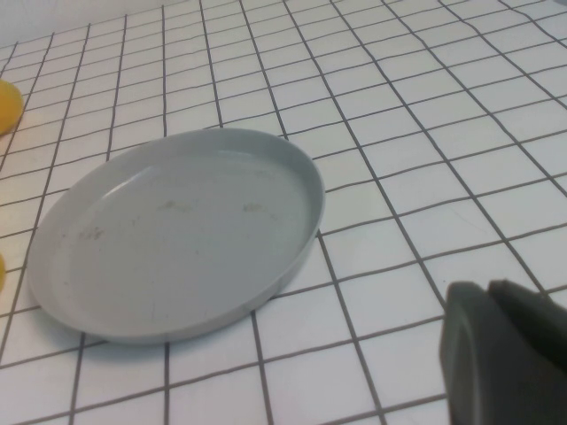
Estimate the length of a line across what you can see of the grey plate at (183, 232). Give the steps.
True span: about 18.7 cm
Opposite edges: (35, 295), (320, 180)
Span in the image = sqrt((320 - 35)^2 + (295 - 180)^2) = 307 px
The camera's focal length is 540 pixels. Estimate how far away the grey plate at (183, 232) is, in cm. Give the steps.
Depth = focal length * true span / span in the image = 540 * 18.7 / 307 = 32.9 cm
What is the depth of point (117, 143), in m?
0.461
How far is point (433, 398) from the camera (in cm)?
24.4
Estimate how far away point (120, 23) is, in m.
0.674
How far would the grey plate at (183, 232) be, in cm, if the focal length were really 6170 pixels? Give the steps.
Depth = focal length * true span / span in the image = 6170 * 18.7 / 307 = 375.8 cm
